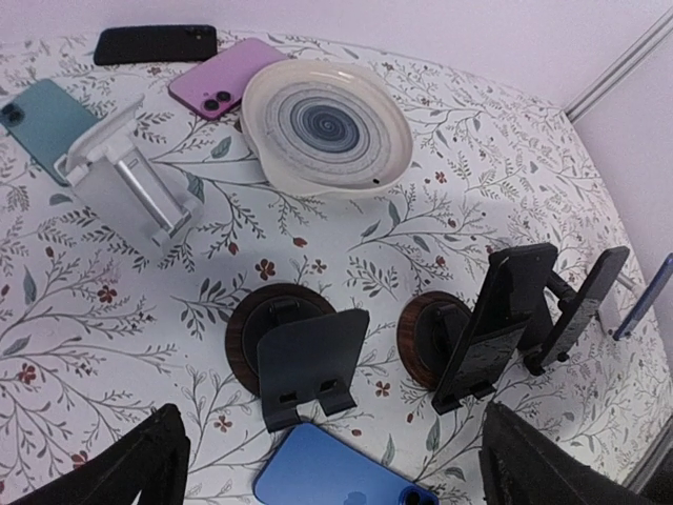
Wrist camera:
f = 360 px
the point at 413,106 camera depth (inches) ... 17.4
the point at 420,54 depth (inches) ... 19.7
shallower of the point at 60,307 and the point at 143,125 ... point at 60,307
the point at 293,129 camera depth (inches) ... 13.4
camera range to the point at 229,75 (inches) ... 13.6
the point at 514,40 depth (inches) ... 19.2
